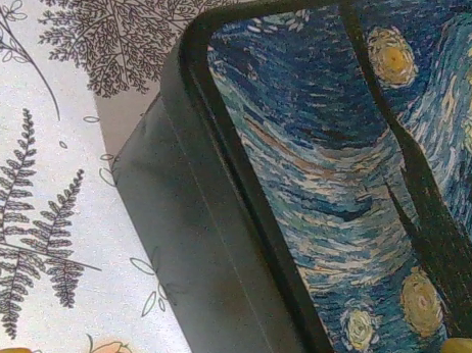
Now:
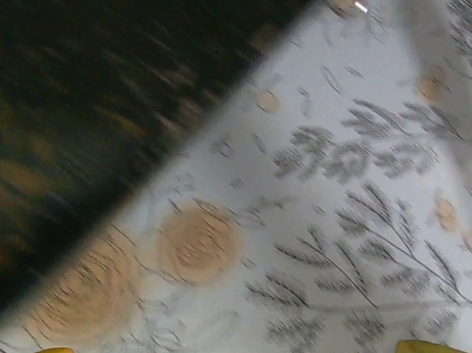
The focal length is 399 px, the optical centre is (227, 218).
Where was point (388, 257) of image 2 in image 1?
out of view
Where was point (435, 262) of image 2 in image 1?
out of view
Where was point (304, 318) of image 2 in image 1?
out of view
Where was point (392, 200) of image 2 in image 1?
out of view
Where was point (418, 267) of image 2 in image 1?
out of view
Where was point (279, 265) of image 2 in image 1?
out of view
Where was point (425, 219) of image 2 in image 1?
out of view
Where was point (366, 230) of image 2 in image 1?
out of view
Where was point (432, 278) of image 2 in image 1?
out of view
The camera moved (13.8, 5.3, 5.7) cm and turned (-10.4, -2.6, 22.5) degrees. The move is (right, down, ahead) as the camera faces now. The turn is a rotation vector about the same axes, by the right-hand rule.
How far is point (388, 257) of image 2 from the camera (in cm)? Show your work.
Match in image 1: out of view, so can't triangulate
Depth ~ 16.9 cm
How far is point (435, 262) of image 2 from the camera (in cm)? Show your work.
Match in image 1: out of view, so can't triangulate
Depth ~ 17.8 cm
